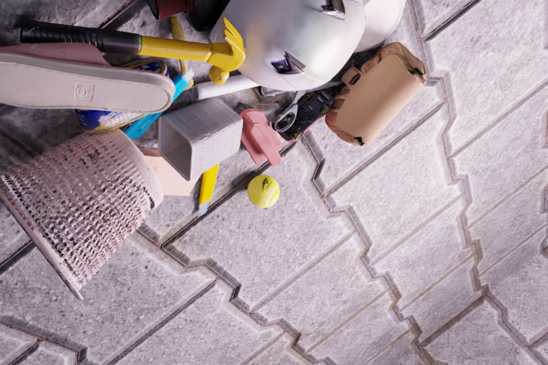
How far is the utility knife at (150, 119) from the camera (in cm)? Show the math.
Edges: (128, 137), (193, 71)
Physical span across the line of sight ≈ 14.4 cm
Apparent span = √((193 − 128)² + (137 − 71)²) = 93 px
Focal length ≈ 600 px
Distance = focal length × physical span ÷ apparent span = 600 × 14.4 ÷ 93 = 92.9 cm
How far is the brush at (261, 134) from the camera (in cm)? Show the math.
Edges: (238, 104), (278, 163)
Physical span across the line of sight ≈ 13.0 cm
Apparent span = √((278 − 238)² + (163 − 104)²) = 71 px
Distance = focal length × physical span ÷ apparent span = 600 × 13.0 ÷ 71 = 109.9 cm
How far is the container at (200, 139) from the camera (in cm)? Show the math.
Edges: (163, 158), (233, 110)
Physical span across the line of sight ≈ 14.0 cm
Apparent span = √((233 − 163)² + (158 − 110)²) = 85 px
Distance = focal length × physical span ÷ apparent span = 600 × 14.0 ÷ 85 = 98.8 cm
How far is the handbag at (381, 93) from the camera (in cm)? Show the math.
Edges: (408, 49), (332, 131)
Physical span across the line of sight ≈ 20.6 cm
Apparent span = √((408 − 332)² + (131 − 49)²) = 112 px
Distance = focal length × physical span ÷ apparent span = 600 × 20.6 ÷ 112 = 110.4 cm
